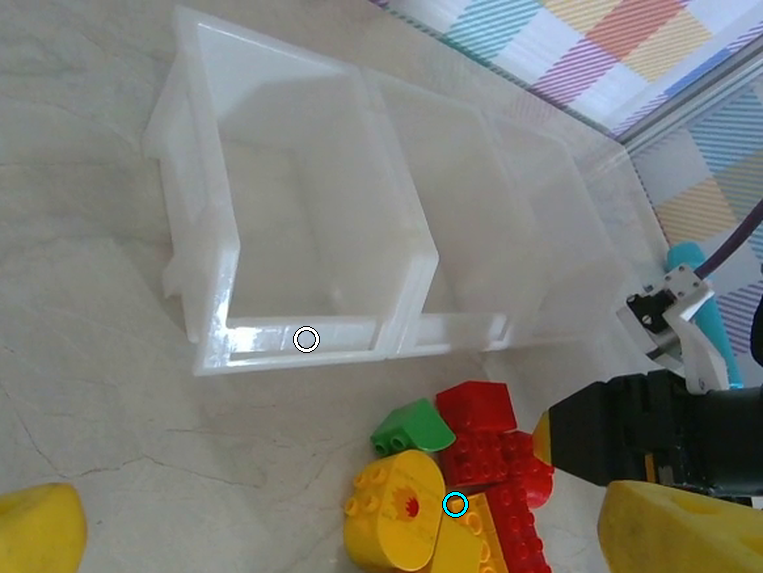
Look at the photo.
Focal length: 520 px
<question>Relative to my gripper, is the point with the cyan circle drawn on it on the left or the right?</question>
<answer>right</answer>
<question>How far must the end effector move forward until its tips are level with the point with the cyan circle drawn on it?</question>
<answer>~163 mm</answer>
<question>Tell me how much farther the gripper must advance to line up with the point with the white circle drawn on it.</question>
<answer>~166 mm</answer>
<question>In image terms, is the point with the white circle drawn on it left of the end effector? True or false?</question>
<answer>true</answer>
